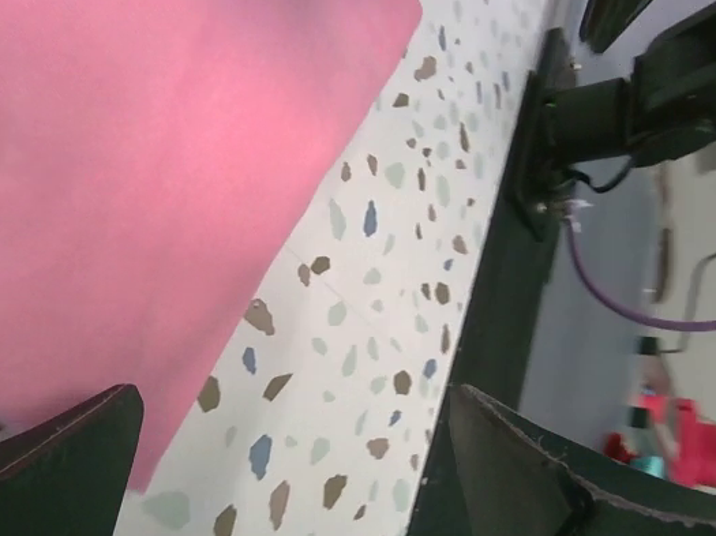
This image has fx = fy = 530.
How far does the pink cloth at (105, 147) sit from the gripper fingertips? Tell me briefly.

Around 91 millimetres, I'd say.

